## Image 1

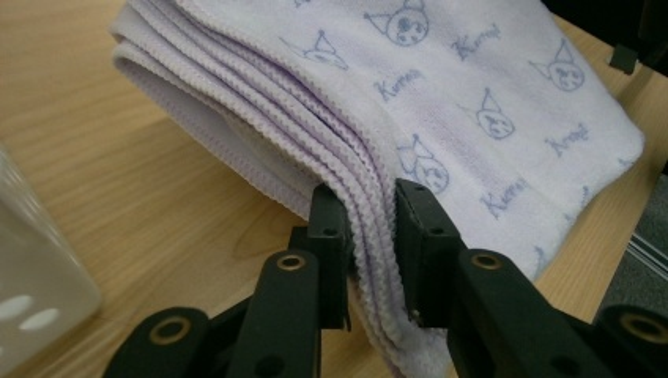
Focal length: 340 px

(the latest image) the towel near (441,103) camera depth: 6.4 inches
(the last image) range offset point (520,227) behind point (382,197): 2.0 inches
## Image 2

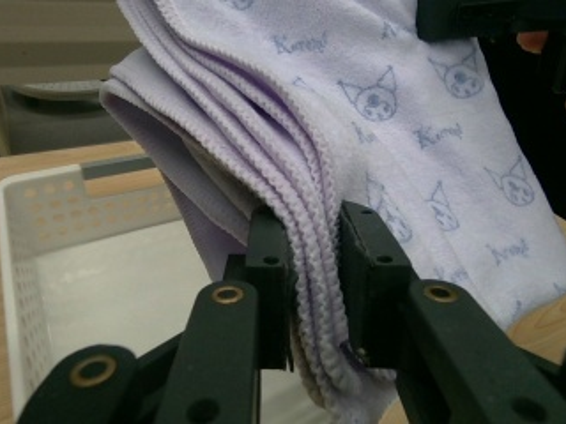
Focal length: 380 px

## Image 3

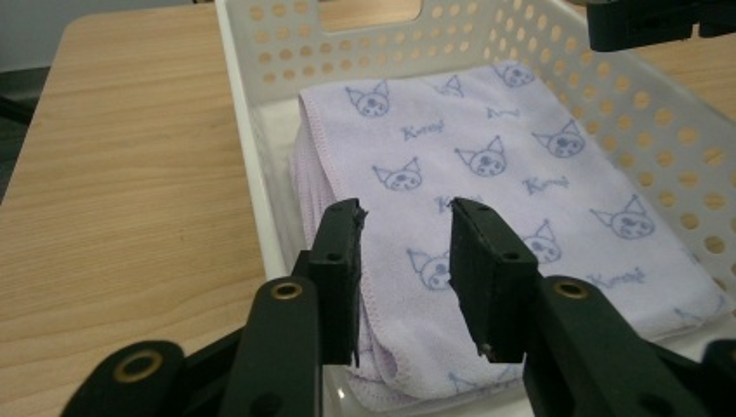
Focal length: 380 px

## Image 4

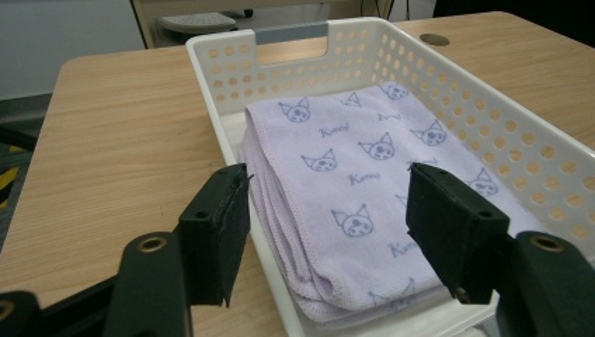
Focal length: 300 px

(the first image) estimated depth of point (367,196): 3.6 inches
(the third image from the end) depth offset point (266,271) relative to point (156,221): -12.8 inches
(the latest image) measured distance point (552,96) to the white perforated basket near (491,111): 9.5 inches
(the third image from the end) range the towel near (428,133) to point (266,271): 5.2 inches
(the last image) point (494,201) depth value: 8.7 inches
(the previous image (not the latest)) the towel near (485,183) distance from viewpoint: 8.3 inches
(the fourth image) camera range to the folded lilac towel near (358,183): 8.9 inches
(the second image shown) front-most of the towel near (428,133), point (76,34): The towel near (428,133)
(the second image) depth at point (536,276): 6.7 inches
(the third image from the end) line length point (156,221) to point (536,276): 13.3 inches
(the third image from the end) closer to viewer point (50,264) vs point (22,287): Point (22,287)
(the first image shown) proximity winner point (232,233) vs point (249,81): Point (249,81)
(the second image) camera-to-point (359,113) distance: 7.2 inches
